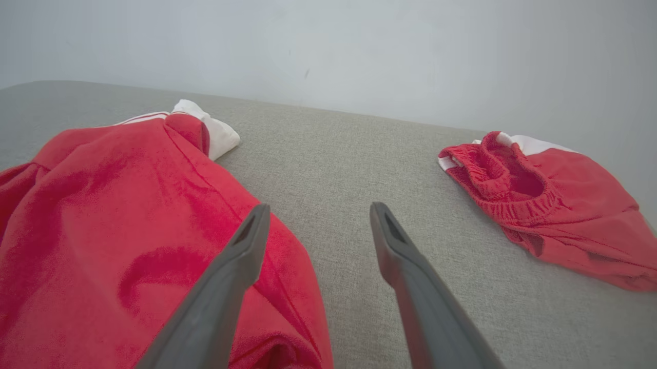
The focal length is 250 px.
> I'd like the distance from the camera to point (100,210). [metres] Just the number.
0.176
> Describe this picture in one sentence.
Two dark gripper fingers reach over a grey surface with red fabric on the left and a crumpled red and white piece of clothing with a gathered elastic edge on the right.
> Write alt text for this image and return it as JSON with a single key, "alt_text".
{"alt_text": "Open gripper fingers above a grey surface with red and white fabric items lying on it"}
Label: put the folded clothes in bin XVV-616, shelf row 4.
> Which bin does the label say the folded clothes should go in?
The label says they should go in bin XVV-616.
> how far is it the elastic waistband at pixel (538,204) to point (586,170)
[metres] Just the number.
0.116
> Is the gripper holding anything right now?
No, the gripper's fingers are open with nothing held between them.
